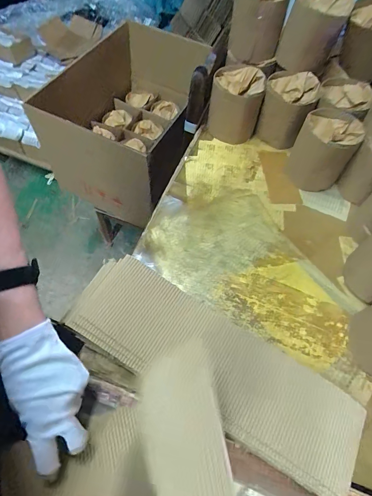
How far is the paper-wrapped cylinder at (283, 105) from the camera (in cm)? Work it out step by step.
Endpoints: (297, 72), (279, 149)
Actual size ≈ 16.3 cm
Size in pixels = sqrt((297 - 279)^2 + (149 - 72)^2) = 79 px
Focal length ≈ 310 px
Distance = focal length * actual size / size in pixels = 310 * 16.3 / 79 = 64.0 cm
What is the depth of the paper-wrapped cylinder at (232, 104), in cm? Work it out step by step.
Endpoints: (242, 65), (230, 144)
Actual size ≈ 16.9 cm
Size in pixels = sqrt((242 - 230)^2 + (144 - 65)^2) = 80 px
Distance = focal length * actual size / size in pixels = 310 * 16.9 / 80 = 65.5 cm
